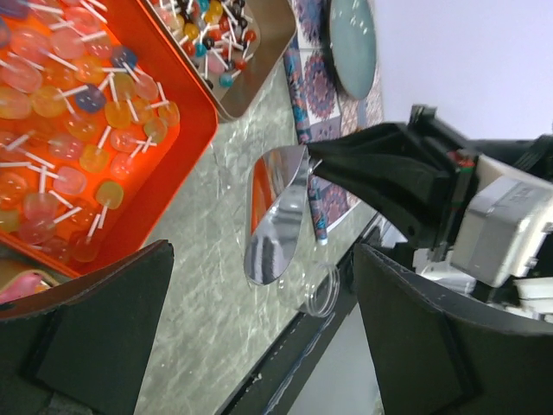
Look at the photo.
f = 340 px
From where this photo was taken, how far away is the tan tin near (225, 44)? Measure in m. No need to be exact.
0.38 meters.
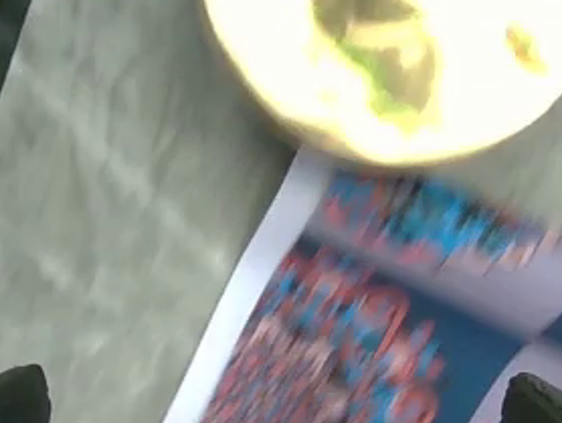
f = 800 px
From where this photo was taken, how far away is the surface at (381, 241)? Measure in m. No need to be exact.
0.21 meters.
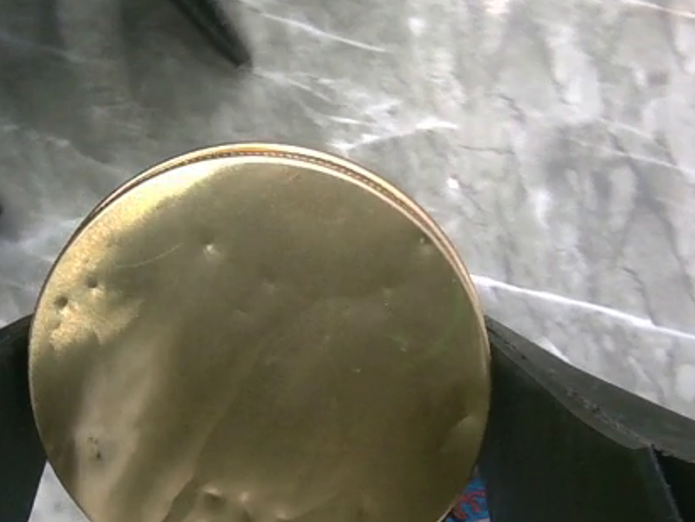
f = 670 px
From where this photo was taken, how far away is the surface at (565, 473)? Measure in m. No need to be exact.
0.10 meters.
